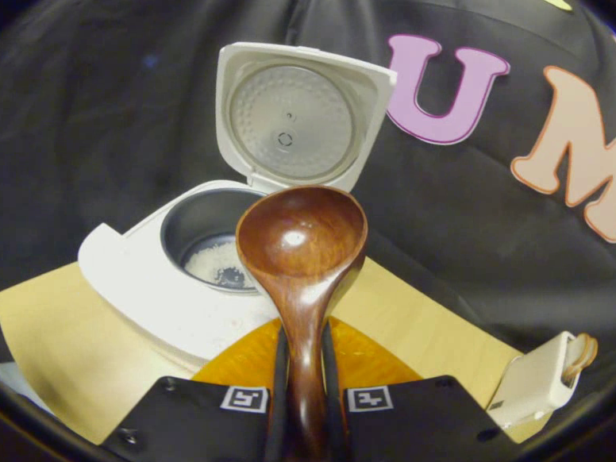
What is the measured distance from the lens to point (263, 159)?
384 millimetres

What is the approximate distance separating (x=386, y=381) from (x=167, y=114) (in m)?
0.70

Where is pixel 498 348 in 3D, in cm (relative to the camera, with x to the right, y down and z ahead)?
(42.2, 30.8, 38.6)

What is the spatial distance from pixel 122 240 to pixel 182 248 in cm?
16.9

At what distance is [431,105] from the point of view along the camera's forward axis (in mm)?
467

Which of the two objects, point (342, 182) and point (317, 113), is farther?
point (342, 182)

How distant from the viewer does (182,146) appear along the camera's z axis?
61.1 centimetres

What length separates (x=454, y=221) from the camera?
1.751 feet

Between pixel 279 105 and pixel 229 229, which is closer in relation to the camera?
pixel 279 105

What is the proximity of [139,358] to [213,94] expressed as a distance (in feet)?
2.29

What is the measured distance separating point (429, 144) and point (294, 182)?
35.4 centimetres

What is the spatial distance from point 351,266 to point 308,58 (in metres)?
0.27

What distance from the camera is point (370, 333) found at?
398 mm

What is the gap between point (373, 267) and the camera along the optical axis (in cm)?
53.8

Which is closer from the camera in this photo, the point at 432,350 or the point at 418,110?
the point at 432,350

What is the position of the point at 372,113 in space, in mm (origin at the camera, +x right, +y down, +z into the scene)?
(78, -158, 267)

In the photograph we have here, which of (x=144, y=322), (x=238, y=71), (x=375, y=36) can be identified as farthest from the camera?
(x=375, y=36)

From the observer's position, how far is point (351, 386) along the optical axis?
74mm

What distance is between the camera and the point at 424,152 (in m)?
0.53

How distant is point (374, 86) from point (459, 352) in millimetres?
526

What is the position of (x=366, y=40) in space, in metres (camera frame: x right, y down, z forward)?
(0.154, -0.563, 0.475)

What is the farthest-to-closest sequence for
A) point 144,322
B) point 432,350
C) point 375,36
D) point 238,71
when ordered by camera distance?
point 375,36 → point 432,350 → point 238,71 → point 144,322

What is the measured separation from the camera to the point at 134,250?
0.20 m
